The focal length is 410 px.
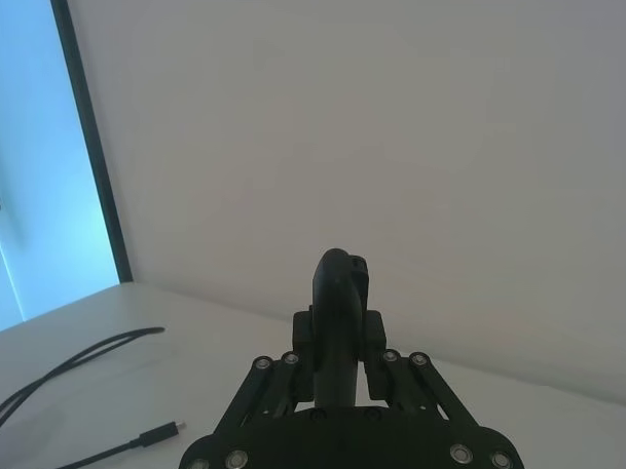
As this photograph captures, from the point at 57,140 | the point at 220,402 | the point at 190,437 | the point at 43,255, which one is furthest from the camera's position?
the point at 43,255

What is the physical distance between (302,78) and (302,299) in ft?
0.83

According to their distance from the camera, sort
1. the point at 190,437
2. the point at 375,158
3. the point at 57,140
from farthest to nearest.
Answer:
the point at 57,140
the point at 375,158
the point at 190,437

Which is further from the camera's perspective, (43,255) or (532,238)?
(43,255)

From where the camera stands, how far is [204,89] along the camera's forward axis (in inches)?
19.75

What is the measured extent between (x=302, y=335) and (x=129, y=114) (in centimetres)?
57.8

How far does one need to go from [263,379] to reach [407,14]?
32.0 cm

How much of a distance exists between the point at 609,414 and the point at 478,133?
0.23 metres

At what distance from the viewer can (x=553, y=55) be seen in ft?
0.93

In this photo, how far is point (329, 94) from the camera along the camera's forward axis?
15.73 inches

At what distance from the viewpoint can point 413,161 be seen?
36.7cm

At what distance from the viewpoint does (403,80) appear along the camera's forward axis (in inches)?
13.87

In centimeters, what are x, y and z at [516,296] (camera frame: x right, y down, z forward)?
(17.5, 5.3, 34.4)

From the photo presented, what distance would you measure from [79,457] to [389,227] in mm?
322

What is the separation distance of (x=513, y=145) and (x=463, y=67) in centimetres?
7.4

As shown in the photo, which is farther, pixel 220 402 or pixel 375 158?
pixel 375 158

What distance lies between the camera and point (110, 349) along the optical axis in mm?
450

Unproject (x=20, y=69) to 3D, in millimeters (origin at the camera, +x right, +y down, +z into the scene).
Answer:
(-606, -343, 839)

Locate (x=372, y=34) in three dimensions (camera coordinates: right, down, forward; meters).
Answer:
(0.053, -0.177, 0.357)

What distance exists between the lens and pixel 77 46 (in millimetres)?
650

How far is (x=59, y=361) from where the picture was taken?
1.465 ft

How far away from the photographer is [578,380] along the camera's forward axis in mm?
330
